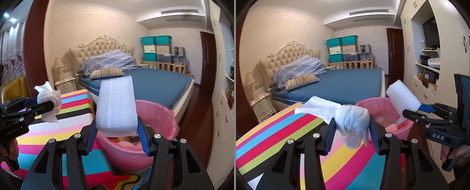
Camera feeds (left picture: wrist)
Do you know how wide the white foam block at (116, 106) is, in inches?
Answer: 1.9 inches
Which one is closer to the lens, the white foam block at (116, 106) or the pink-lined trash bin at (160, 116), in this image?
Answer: the white foam block
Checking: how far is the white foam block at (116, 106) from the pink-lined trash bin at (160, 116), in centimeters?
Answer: 23.0 centimeters
